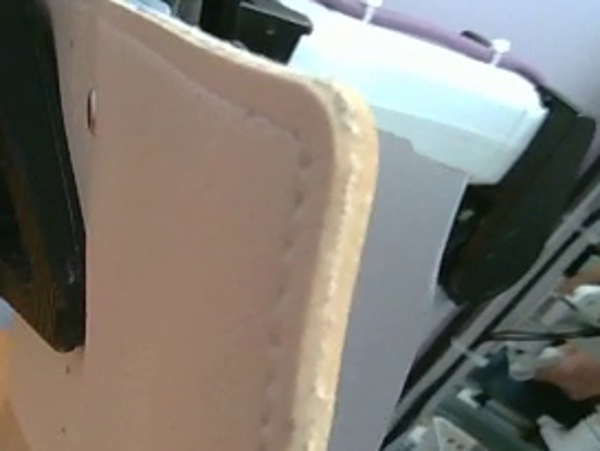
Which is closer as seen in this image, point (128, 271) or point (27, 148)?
point (128, 271)

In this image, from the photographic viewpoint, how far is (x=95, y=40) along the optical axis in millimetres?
128

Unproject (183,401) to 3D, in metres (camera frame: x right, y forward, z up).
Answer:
(-0.012, 0.084, -0.018)

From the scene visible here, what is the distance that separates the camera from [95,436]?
124mm

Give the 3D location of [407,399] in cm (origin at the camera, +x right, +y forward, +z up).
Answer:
(10.7, 87.1, -17.5)

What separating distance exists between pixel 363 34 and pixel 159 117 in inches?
11.19

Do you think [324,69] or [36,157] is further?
[324,69]

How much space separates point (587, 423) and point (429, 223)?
3.766ft

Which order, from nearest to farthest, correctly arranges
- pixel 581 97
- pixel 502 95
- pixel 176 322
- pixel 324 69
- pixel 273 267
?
1. pixel 273 267
2. pixel 176 322
3. pixel 324 69
4. pixel 502 95
5. pixel 581 97

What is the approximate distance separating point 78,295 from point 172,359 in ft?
0.178

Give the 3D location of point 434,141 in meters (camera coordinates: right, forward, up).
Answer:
(0.062, 0.420, 0.038)

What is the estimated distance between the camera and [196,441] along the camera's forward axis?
0.262ft

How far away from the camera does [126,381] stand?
10.7cm

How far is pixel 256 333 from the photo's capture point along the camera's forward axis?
0.223 ft

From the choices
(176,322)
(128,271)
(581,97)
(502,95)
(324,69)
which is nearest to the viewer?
(176,322)

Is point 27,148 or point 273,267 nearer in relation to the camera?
point 273,267

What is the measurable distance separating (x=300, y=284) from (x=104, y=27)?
0.239 feet

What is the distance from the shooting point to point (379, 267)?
0.472m

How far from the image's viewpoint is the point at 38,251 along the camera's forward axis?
145mm

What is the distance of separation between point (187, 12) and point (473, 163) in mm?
257

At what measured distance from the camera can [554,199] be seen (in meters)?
0.472

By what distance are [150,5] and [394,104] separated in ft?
0.725

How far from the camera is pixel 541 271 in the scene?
827mm
